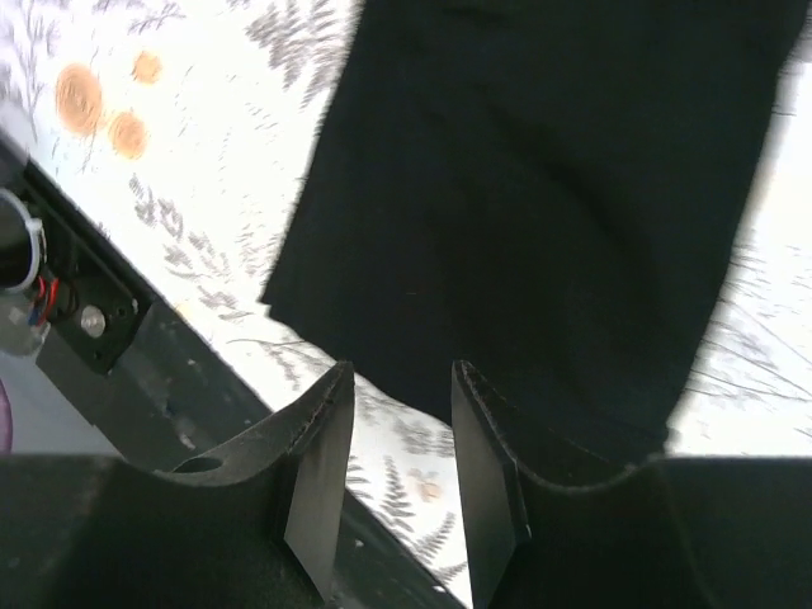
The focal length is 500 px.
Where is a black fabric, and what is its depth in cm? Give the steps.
Location: (528, 184)
Opposite edges: (327, 118), (731, 244)
Apparent size = √((731 - 327)² + (244 - 118)²) = 423 px
Physical size ≈ 18.0 cm
Depth = focal length × physical size / apparent size = 500 × 18.0 / 423 = 21.3 cm
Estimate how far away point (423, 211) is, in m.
0.228
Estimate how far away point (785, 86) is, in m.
0.173
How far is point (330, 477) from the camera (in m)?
0.105
